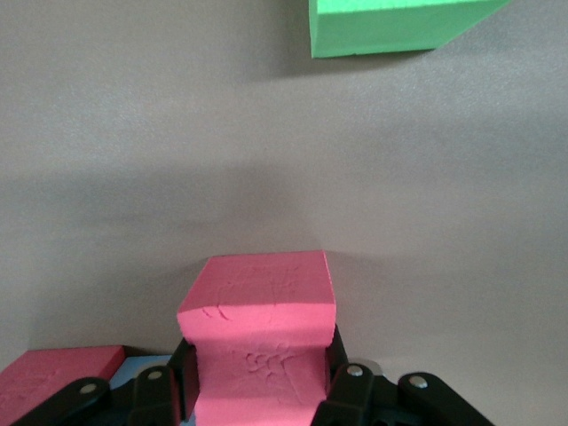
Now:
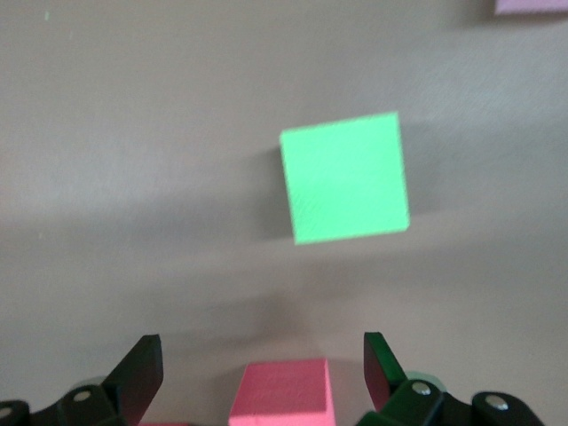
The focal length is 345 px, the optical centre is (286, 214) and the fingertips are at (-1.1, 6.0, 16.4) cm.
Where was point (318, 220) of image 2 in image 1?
out of view
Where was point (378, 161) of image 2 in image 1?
out of view
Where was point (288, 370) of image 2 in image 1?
[273, 263]
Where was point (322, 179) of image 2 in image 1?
out of view
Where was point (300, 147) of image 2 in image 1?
out of view
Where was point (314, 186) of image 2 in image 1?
out of view
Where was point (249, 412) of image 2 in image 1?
[210, 303]
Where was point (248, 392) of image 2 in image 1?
[209, 284]
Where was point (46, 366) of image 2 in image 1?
out of view
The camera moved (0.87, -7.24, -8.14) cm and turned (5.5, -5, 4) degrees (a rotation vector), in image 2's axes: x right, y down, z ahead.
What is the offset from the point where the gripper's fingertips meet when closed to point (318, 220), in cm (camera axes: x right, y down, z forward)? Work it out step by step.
Same point in image 1: out of view, so can't triangulate
Depth by eye ≈ 18.6 cm
Right of the camera = (x - centre x) * depth / focal length = (318 - 286) * 18.6 / 345 = 1.7 cm
Down from the camera = (y - centre y) * depth / focal length = (220 - 214) * 18.6 / 345 = 0.3 cm
From the fingertips = (right, down, depth) - fingertips = (1.7, 0.3, 18.6) - (-1.1, 6.0, 16.4) = (2.8, -5.7, 2.2) cm
Would closing now pinch that exact spot? no
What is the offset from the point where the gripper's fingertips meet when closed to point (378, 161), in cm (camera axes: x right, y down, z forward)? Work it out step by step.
Same point in image 1: out of view, so can't triangulate
Depth by eye ≈ 17.6 cm
Right of the camera = (x - centre x) * depth / focal length = (378 - 286) * 17.6 / 345 = 4.7 cm
Down from the camera = (y - centre y) * depth / focal length = (161 - 214) * 17.6 / 345 = -2.7 cm
From the fingertips = (right, down, depth) - fingertips = (4.7, -2.7, 17.6) - (-1.1, 6.0, 16.4) = (5.8, -8.7, 1.2) cm
Would closing now pinch that exact spot? no
